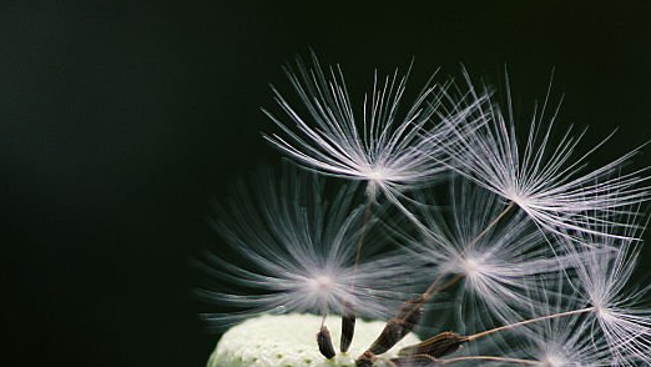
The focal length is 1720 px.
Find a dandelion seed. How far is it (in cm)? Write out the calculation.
Location: (550, 169)
Endpoints: (459, 121), (632, 212)
Size in the image = √((632 − 459)² + (212 − 121)²) = 195 px
Actual size ≈ 1.1 cm
Depth = focal length × actual size / size in the image = 1720 × 1.1 / 195 = 9.7 cm
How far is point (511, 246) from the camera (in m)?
0.093
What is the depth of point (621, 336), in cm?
9.1
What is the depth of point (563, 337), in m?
0.096
